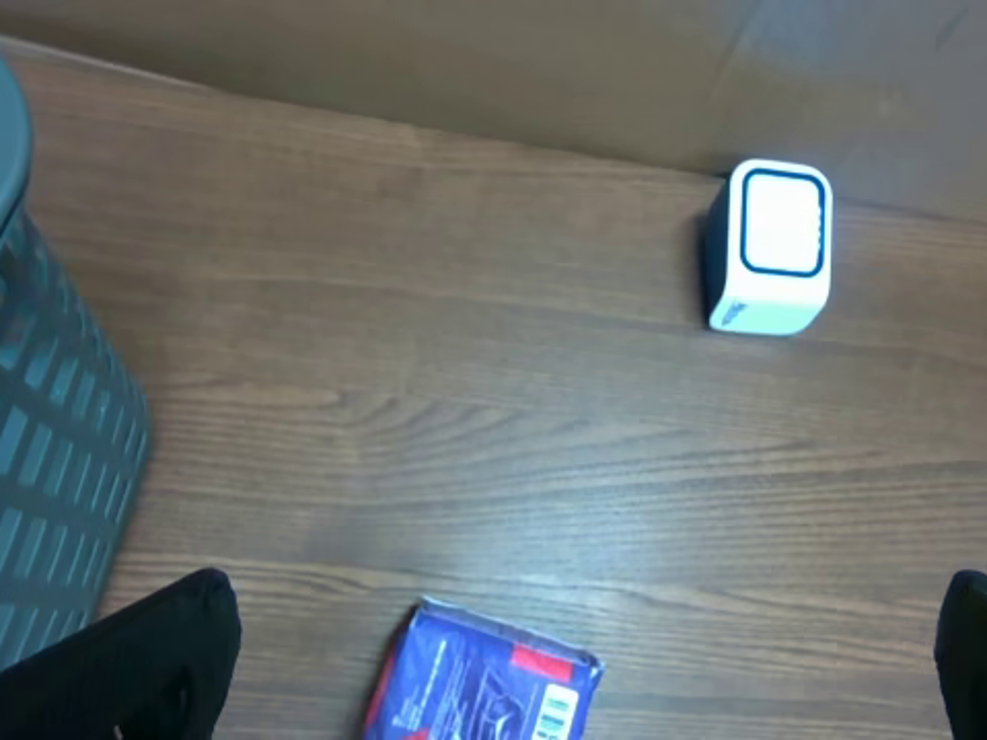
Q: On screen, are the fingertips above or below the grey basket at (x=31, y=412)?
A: below
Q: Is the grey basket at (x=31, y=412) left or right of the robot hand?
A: left
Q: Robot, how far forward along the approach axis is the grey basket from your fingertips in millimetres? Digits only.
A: 178
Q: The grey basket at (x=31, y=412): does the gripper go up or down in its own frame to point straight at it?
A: down
